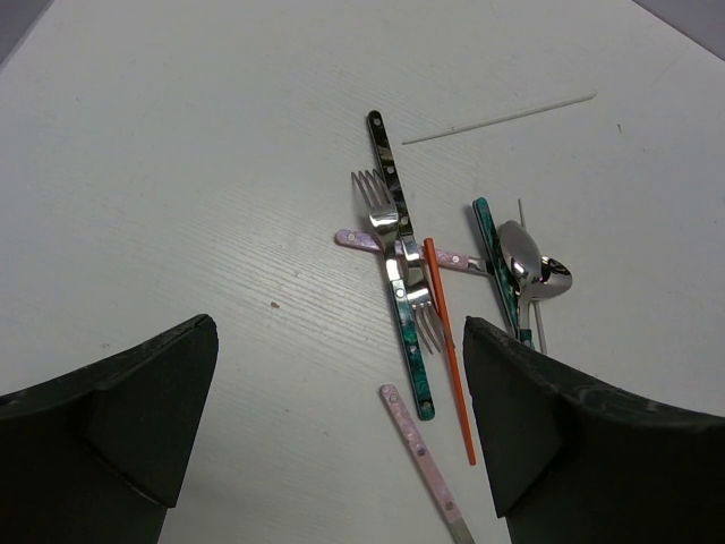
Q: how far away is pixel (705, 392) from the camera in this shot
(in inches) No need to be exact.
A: Maybe 17 in.
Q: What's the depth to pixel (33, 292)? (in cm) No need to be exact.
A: Around 30 cm.
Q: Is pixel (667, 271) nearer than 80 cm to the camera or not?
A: yes
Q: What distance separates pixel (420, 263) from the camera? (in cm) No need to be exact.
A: Looks like 36 cm.
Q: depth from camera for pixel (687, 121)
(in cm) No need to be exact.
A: Its depth is about 49 cm.
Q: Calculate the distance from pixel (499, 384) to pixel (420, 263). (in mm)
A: Roughly 256 mm in a straight line.
